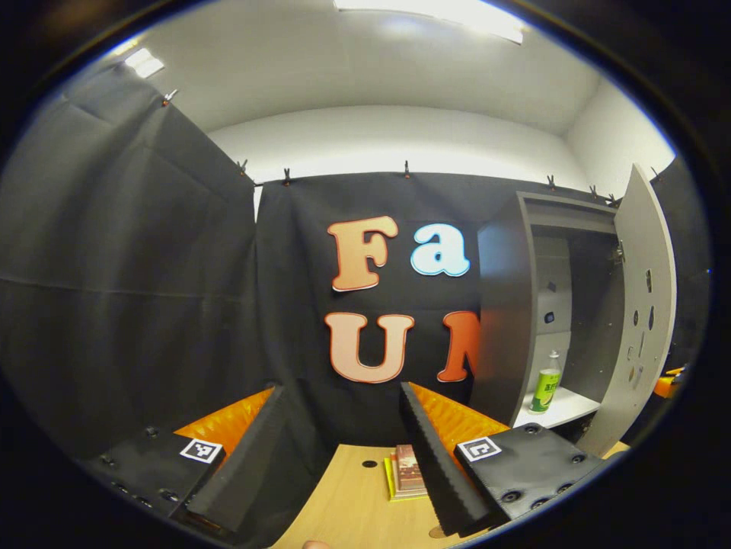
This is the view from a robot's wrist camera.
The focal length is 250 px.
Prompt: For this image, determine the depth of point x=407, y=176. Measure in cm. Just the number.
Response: 106.3

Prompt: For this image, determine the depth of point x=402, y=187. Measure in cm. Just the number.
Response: 105.1

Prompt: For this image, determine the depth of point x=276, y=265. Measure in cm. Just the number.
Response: 99.5

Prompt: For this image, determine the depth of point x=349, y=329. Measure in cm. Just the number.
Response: 92.3

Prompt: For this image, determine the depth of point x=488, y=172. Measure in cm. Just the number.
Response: 112.8

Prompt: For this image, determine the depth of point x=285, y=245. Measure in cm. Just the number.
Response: 102.8

